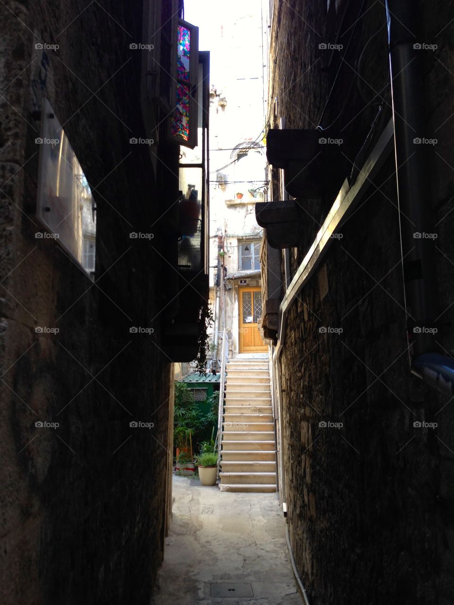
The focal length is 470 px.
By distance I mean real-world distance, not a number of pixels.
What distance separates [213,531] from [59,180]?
611cm

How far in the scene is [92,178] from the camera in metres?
2.08

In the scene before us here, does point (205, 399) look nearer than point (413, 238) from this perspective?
No

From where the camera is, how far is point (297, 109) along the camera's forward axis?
470 cm

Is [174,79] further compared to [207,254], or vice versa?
[207,254]

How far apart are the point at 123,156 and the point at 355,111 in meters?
1.38

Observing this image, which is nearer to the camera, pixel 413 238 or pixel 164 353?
pixel 413 238

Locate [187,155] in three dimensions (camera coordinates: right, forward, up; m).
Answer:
(-0.49, 5.86, 1.83)

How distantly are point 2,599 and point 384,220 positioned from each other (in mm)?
1744

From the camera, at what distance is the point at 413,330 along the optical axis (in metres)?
1.41

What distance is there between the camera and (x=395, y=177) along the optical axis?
1.74 metres

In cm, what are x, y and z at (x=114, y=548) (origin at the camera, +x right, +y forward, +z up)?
(-60, 252, -132)

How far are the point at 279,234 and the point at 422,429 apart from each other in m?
3.14

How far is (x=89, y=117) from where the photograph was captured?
2.02m

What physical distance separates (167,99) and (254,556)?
16.3 feet

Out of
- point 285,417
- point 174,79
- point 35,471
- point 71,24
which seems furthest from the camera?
point 285,417

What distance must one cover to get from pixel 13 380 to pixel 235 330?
47.7 ft

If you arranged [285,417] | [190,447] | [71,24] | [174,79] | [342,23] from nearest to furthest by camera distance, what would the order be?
[71,24]
[342,23]
[174,79]
[285,417]
[190,447]

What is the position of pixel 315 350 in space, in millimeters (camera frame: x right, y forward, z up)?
(681, 3621, -372)

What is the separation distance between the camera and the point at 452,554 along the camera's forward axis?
1260mm

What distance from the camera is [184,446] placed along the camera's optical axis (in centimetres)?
1119

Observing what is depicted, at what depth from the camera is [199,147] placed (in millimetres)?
6211

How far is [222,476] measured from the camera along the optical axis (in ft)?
28.9
